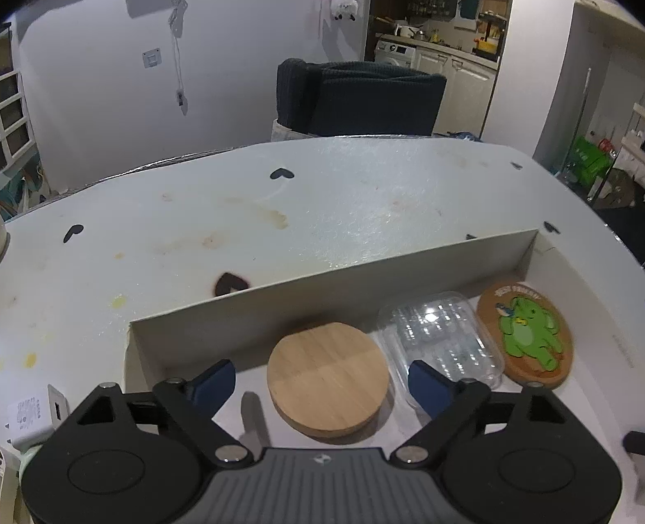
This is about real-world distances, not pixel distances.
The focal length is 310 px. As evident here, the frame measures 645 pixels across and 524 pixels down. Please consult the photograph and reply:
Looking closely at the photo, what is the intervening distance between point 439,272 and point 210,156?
325 mm

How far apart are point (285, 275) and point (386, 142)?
12.11 inches

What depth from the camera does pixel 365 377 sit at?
156 mm

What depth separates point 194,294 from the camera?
0.700 ft

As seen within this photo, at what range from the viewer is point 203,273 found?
0.229 m

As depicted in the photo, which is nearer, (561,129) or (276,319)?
(276,319)

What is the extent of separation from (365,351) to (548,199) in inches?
16.76

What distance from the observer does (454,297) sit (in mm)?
206

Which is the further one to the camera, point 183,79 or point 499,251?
point 183,79

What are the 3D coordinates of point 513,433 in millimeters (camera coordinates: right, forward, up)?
(48, 57, -41)

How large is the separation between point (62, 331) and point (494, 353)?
322 mm

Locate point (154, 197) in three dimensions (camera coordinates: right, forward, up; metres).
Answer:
(-0.189, 0.306, 0.078)

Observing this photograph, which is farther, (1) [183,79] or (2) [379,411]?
(1) [183,79]

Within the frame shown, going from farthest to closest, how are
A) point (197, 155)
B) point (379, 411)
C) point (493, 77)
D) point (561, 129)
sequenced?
1. point (493, 77)
2. point (561, 129)
3. point (197, 155)
4. point (379, 411)

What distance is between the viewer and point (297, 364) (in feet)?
0.519

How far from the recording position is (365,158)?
38.6cm

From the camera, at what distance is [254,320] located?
165 millimetres

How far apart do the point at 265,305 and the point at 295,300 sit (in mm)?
16

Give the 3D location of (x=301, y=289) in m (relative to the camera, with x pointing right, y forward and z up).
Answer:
(-0.011, 0.164, -0.015)

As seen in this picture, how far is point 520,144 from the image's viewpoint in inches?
54.61

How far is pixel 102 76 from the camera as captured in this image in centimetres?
61.7

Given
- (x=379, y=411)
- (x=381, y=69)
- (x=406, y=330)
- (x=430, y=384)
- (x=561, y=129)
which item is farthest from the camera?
(x=561, y=129)

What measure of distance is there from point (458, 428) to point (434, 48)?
2531mm
